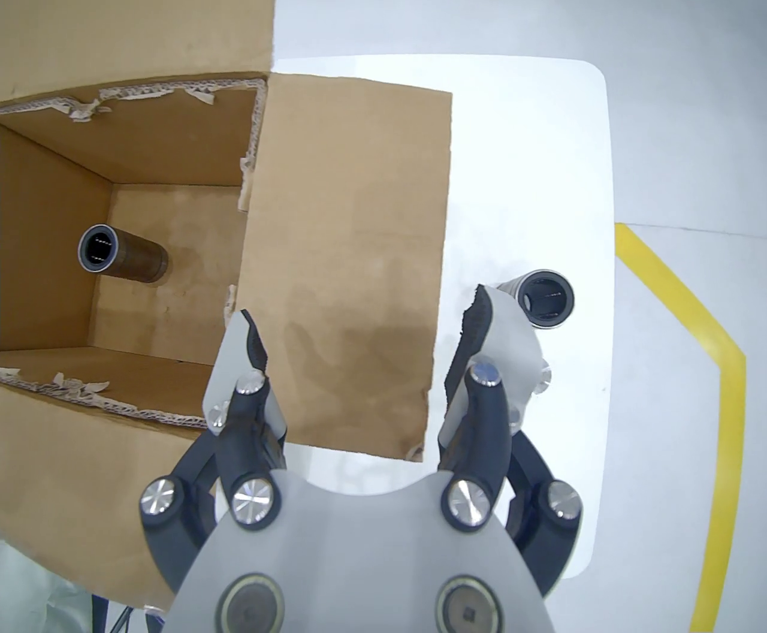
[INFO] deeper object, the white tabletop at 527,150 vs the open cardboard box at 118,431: white tabletop
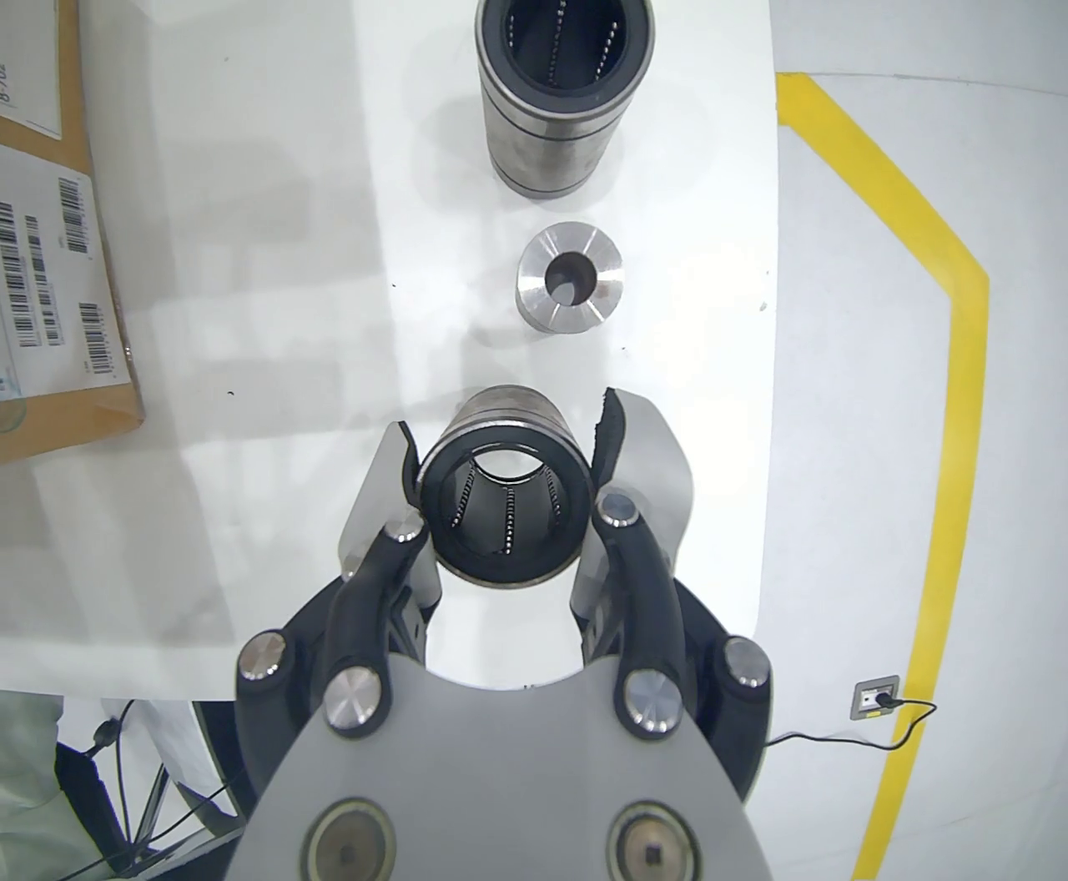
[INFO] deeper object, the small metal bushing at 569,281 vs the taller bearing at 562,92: small metal bushing
